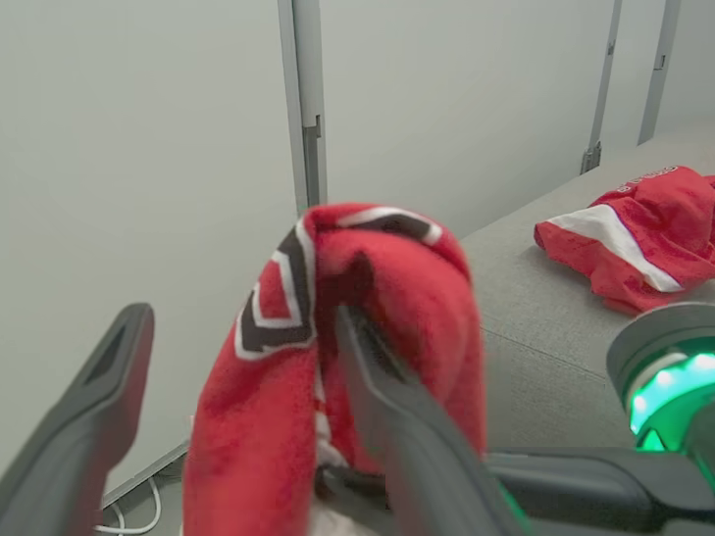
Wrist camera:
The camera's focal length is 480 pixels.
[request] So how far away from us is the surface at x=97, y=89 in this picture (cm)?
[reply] 47.3 centimetres.
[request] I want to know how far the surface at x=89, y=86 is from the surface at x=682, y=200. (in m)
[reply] 0.577 metres.
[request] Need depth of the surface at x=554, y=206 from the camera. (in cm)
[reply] 73.1 centimetres.
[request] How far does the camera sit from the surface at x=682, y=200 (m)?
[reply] 0.482 metres.
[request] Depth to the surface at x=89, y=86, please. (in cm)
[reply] 46.6 centimetres.
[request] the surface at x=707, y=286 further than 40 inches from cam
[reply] Nope.
